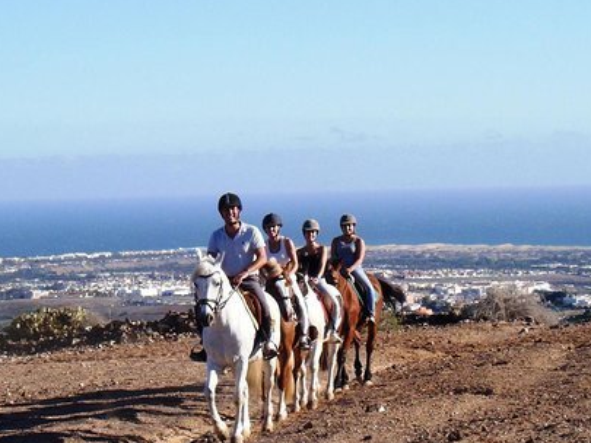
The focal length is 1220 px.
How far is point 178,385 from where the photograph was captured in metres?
18.8

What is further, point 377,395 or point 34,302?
point 34,302

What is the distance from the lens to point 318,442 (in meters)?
13.2

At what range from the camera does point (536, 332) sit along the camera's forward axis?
2495 centimetres

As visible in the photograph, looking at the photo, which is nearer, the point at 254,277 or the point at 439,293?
the point at 254,277

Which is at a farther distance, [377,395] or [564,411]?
[377,395]

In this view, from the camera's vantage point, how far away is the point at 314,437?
13.5 meters

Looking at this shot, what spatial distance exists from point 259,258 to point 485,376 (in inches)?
169

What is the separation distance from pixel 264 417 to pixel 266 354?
0.88 m

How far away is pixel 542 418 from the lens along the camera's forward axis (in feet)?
42.8

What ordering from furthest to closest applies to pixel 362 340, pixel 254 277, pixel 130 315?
pixel 130 315 → pixel 362 340 → pixel 254 277

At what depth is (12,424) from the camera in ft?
51.2

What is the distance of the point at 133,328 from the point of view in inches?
1093

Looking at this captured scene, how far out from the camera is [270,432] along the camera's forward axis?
1464 cm

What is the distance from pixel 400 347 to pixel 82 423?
9.34m

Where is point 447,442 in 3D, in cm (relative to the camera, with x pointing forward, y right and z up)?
(1221, 152, -222)

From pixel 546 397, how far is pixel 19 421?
21.9 feet

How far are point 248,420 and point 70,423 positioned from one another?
2298 millimetres

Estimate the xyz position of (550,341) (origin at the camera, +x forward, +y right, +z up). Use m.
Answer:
(21.97, 4.62, -2.18)

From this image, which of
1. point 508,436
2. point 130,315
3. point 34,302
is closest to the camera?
point 508,436

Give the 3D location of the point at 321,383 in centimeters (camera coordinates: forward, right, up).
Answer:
(1896, 41, -252)

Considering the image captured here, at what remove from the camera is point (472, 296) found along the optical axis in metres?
42.6

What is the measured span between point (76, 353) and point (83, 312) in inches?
281
